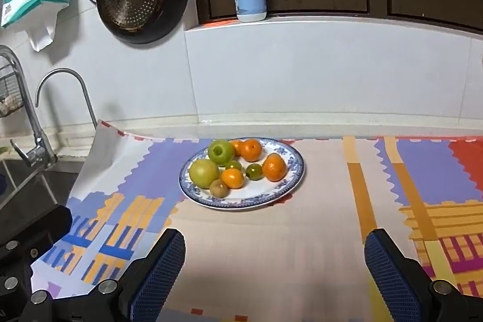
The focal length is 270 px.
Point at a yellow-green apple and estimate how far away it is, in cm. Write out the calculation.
Pixel: (203, 173)
Opposite edges: (192, 161), (212, 182)
Size in pixels = sqrt((212 - 192)^2 + (182 - 161)^2) = 29 px
True size: about 4.8 cm
Distance from the camera = focal length * true size / size in pixels = 270 * 4.8 / 29 = 44.7 cm
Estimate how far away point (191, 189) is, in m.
0.425
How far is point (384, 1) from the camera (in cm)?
45.9
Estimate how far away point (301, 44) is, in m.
0.471
